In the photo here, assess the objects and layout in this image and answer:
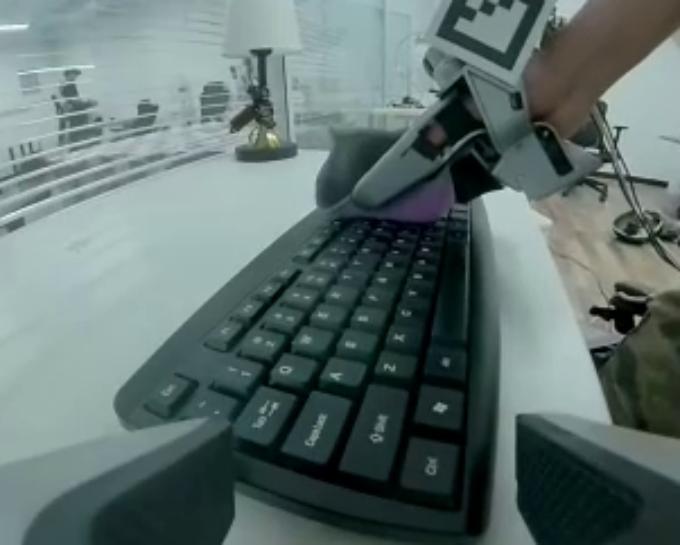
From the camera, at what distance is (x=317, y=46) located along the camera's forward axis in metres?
1.028

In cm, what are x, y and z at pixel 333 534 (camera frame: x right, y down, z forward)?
(-0.4, 8.8, 9.9)

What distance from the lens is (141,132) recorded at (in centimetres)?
54.1

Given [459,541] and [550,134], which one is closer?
[459,541]

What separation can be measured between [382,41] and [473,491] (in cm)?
208.2

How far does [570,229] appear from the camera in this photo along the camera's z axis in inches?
86.10

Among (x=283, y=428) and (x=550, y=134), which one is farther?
(x=550, y=134)

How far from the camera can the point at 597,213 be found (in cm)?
245.5

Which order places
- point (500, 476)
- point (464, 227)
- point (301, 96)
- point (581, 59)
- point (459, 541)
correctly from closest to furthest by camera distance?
point (459, 541) → point (500, 476) → point (581, 59) → point (464, 227) → point (301, 96)

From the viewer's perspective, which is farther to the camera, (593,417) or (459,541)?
(593,417)

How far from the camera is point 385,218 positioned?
272 millimetres

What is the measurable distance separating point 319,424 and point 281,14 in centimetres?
68.3

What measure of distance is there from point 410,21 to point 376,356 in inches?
109.11

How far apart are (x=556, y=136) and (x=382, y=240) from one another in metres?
0.146

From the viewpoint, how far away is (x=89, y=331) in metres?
0.199

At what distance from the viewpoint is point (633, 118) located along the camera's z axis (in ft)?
9.202

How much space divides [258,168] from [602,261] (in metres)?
2.105

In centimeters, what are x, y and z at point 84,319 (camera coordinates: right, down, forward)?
(-17.6, 3.4, 20.9)

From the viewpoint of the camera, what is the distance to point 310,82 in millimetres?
1045

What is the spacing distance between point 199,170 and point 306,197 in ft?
0.967

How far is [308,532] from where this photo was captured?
0.328 ft

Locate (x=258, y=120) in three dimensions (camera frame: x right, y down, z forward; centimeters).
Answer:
(-17.2, -31.1, 66.4)

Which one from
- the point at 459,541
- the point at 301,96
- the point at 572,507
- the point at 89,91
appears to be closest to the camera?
the point at 572,507
